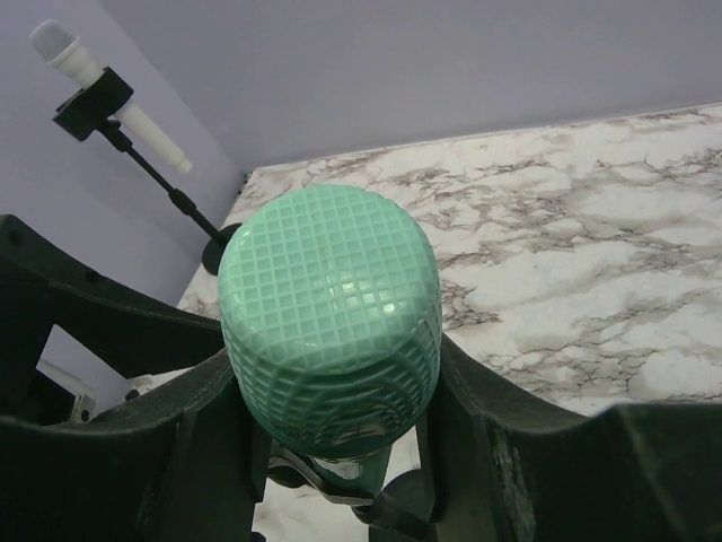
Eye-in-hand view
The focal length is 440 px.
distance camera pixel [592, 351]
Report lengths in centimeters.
44.3 centimeters
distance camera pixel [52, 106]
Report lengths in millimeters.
635 millimeters
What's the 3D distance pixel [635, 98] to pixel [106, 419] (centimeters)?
70.8 centimeters
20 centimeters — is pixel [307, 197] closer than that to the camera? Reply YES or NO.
YES
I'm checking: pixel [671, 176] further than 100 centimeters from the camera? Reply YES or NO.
NO
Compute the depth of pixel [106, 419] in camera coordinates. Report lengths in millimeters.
71 millimeters
